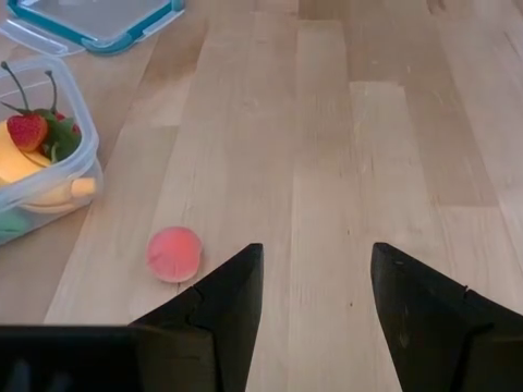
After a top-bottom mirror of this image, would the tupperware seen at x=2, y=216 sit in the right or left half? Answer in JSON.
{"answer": "left"}
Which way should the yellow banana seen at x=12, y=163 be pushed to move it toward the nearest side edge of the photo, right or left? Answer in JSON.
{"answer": "left"}
